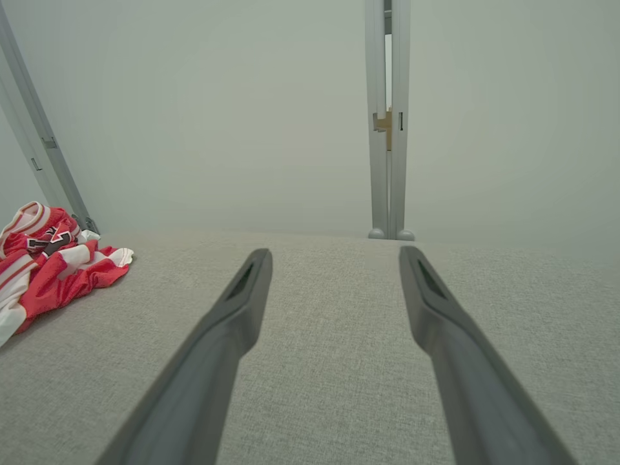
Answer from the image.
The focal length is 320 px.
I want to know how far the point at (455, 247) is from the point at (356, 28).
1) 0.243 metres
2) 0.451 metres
2) 0.451 metres

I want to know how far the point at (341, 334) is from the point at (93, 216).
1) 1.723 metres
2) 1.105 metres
2) 1.105 metres

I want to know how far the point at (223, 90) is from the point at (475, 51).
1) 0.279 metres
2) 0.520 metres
2) 0.520 metres

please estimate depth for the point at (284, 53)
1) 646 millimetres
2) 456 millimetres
1) 646 millimetres

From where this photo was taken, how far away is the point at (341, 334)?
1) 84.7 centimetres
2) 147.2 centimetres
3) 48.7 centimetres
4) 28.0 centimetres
4) 28.0 centimetres

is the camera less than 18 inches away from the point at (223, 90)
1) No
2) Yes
1) No

